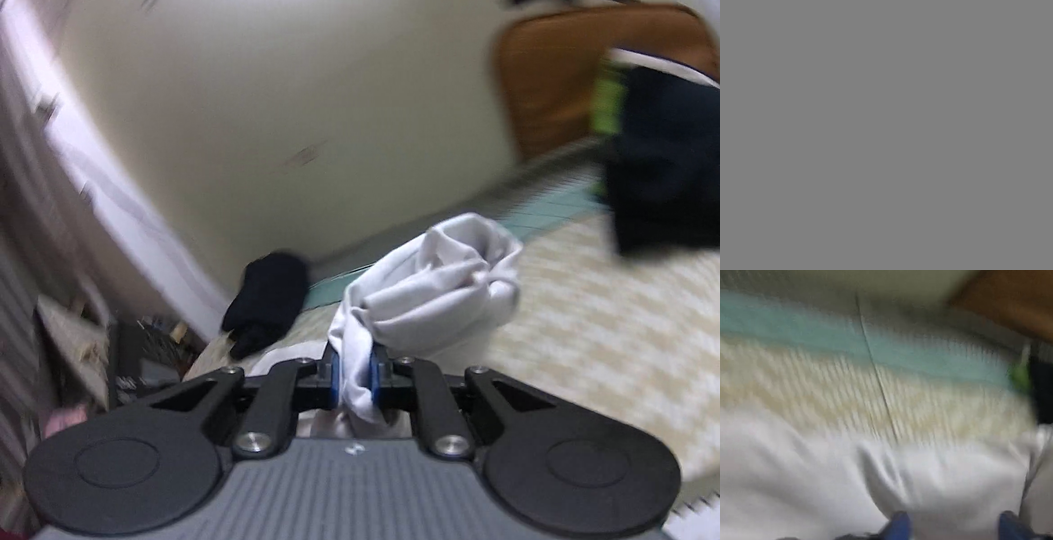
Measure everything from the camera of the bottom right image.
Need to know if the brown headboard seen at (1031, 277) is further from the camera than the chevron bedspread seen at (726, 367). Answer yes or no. Yes
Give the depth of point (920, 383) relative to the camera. Roughly 33.5 centimeters
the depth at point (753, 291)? Roughly 33.9 centimeters
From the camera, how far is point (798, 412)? Roughly 23.5 centimeters
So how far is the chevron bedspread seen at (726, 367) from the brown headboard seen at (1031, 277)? Roughly 42.3 centimeters
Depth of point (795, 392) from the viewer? Roughly 25.0 centimeters
